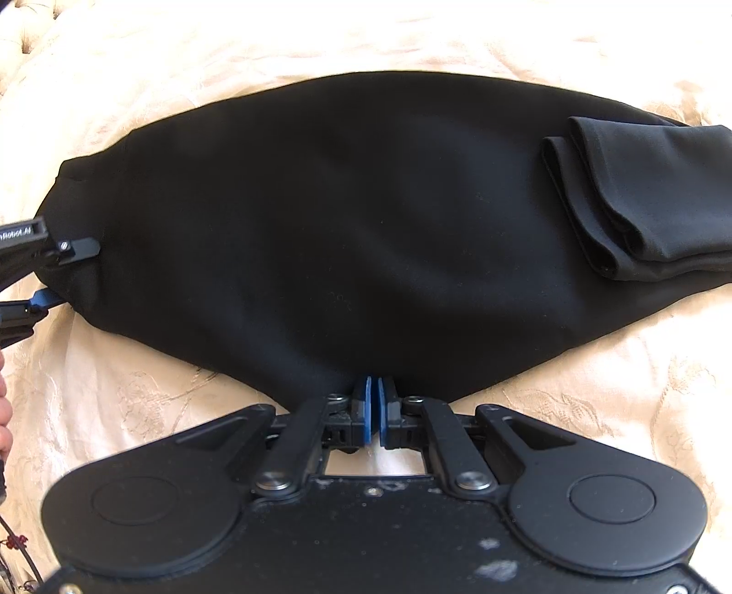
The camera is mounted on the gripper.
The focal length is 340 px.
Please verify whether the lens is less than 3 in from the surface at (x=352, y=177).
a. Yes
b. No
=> b
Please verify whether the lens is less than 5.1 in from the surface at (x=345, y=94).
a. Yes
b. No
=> b
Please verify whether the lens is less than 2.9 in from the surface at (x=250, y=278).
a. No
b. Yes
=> a
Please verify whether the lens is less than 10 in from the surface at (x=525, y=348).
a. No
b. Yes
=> b
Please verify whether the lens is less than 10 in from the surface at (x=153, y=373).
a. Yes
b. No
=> a
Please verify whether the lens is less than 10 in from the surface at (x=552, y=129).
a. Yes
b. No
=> a
